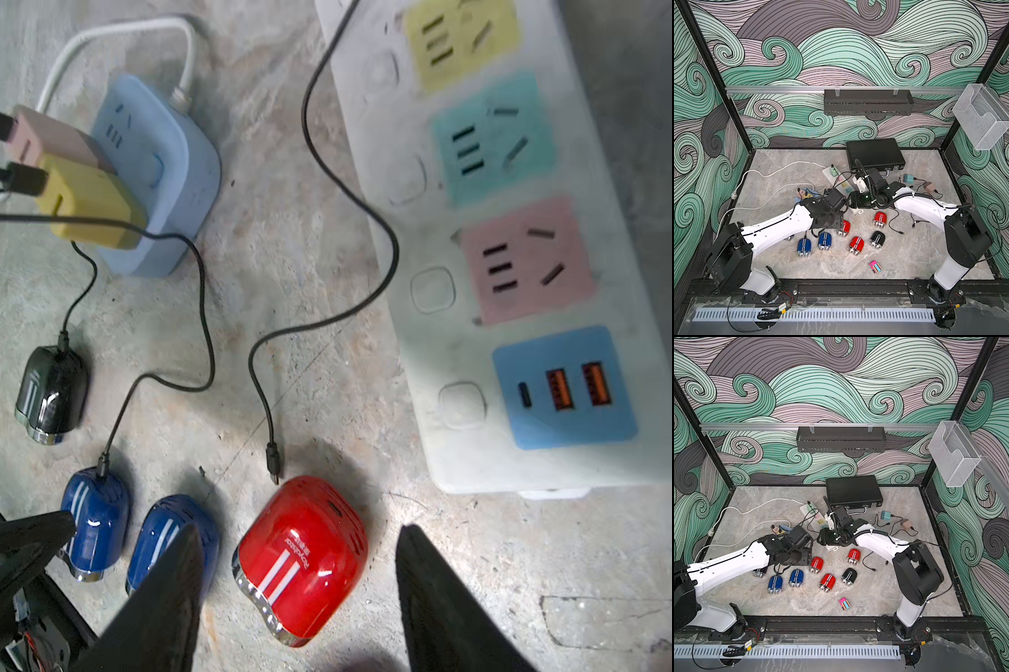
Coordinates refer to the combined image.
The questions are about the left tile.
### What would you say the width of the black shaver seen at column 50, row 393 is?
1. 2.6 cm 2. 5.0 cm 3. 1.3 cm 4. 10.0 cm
2

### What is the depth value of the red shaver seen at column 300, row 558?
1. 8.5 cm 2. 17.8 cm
2

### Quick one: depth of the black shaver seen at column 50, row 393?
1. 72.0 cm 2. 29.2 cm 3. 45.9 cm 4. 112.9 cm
2

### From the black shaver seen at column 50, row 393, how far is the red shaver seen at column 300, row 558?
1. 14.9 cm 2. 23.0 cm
2

